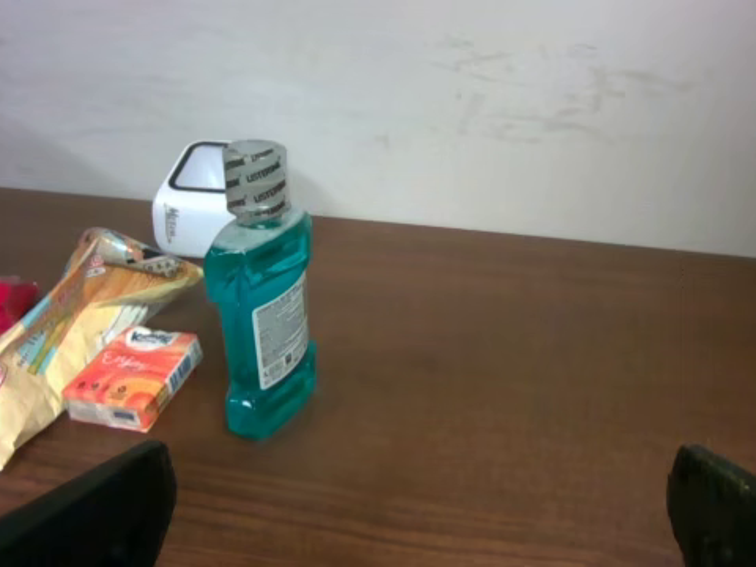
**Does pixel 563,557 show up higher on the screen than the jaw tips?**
No

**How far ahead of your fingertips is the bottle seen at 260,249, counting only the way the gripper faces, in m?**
0.17 metres

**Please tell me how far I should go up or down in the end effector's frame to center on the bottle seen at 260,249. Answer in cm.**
Down by 2 centimetres

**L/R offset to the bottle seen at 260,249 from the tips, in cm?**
Left by 8 centimetres

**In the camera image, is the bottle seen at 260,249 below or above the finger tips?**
Above

